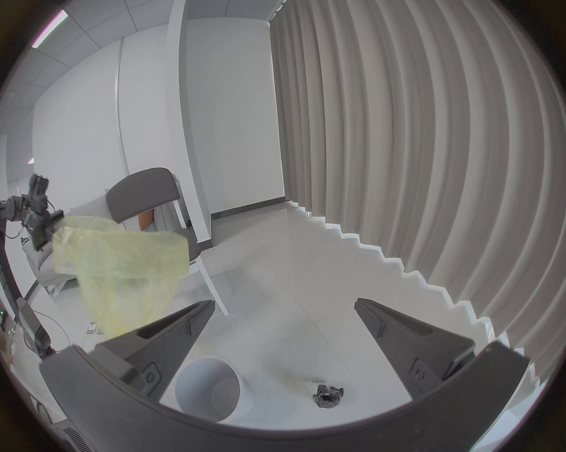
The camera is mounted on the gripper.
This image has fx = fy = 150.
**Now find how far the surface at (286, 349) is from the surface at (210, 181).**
~195 centimetres

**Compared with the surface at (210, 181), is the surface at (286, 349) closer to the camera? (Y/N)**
Y

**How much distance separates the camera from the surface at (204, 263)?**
~119 centimetres

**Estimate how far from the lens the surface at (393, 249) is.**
~94 centimetres

